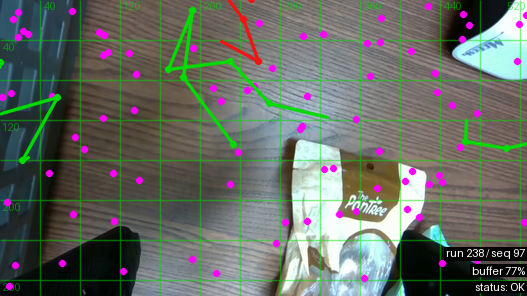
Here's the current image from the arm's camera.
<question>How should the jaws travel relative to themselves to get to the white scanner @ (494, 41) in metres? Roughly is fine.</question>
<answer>Go 0.20 m right, 0.05 m up and 0.18 m forward.</answer>
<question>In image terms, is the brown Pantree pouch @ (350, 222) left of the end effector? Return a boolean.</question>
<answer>false</answer>
